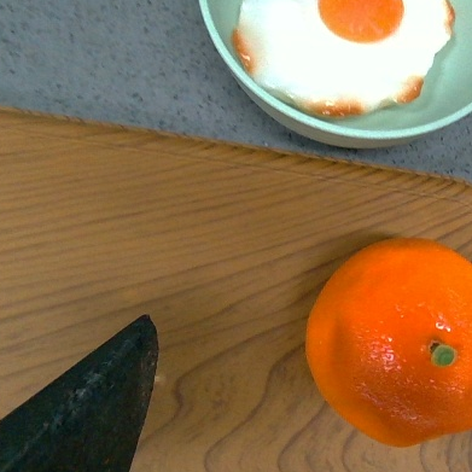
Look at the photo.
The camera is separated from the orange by 0.15 metres.
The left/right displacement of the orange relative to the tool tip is 0.02 metres to the right.
